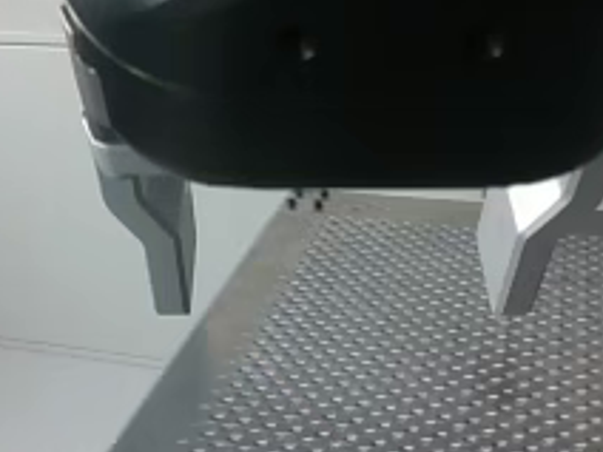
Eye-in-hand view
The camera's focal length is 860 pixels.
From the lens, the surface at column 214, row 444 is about 0.60 metres away.
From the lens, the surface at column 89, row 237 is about 1.70 metres away.
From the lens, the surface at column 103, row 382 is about 1.82 metres away.
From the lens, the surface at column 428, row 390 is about 0.65 metres away.
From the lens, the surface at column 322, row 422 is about 0.62 metres away.
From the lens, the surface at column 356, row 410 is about 0.63 metres away.
